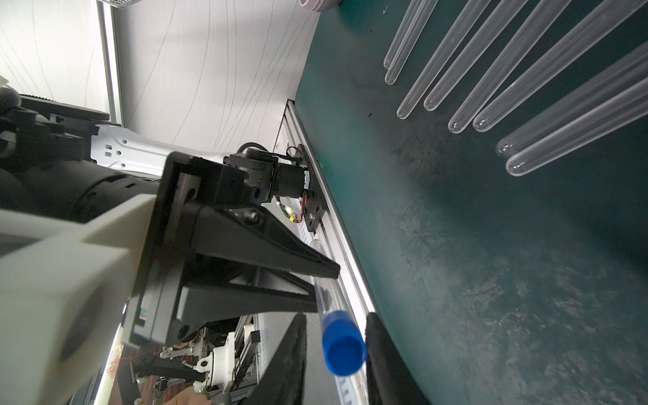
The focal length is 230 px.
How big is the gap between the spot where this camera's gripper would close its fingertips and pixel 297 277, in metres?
0.051

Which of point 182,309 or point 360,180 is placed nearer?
point 182,309

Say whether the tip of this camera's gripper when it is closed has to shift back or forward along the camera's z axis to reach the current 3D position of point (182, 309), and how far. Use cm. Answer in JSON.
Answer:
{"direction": "forward", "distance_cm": 1.9}

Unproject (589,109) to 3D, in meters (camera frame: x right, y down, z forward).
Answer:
(0.152, -0.048, 0.134)

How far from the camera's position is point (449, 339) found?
7.45 inches

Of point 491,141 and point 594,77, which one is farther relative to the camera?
point 491,141

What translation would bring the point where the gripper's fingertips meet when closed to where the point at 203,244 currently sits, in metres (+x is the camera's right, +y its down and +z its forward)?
(-0.064, -0.029, 0.017)

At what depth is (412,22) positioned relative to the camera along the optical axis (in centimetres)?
26.5

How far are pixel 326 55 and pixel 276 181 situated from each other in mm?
265

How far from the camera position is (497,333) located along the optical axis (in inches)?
6.32

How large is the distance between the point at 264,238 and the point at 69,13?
656 mm

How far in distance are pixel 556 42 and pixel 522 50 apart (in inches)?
0.76

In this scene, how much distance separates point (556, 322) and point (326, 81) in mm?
455

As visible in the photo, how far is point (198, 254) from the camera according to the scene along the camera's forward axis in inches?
4.77

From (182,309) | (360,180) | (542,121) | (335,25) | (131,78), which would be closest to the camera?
(182,309)

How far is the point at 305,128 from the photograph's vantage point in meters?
0.529

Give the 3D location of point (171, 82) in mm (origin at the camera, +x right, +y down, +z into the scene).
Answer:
(-388, -261, 551)

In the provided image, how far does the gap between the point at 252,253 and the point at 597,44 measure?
0.741ft

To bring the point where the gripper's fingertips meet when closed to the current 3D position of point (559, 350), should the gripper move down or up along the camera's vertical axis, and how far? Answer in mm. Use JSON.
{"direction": "down", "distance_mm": 34}

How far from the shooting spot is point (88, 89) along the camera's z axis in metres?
0.500

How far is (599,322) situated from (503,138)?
11.6 cm

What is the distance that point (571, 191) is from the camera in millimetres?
136

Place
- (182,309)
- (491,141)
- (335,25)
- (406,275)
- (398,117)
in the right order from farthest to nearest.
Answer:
(335,25)
(398,117)
(406,275)
(491,141)
(182,309)

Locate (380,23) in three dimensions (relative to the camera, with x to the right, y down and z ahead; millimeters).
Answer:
(69, -229, 322)

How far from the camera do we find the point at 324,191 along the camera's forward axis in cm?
40.0

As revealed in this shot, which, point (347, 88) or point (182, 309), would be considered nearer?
point (182, 309)

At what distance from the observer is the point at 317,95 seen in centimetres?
48.4
